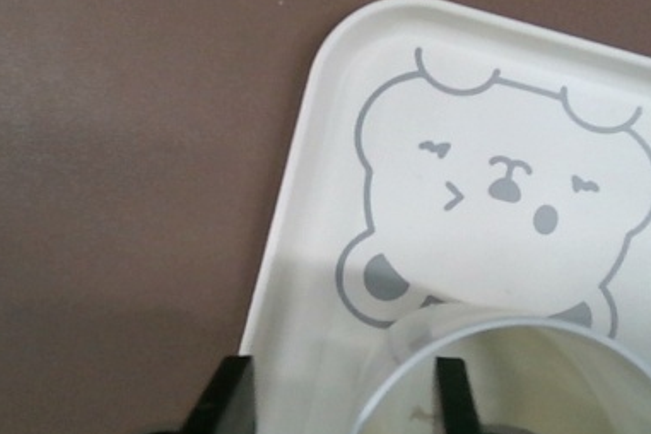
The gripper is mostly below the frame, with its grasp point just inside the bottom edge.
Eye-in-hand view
Question: Fingertips to the cup at pixel <545, 376>, what's the distance, in centimeters? Use a full sentence.
Answer: Measured from the fingertips, the cup at pixel <545, 376> is 7.0cm away.

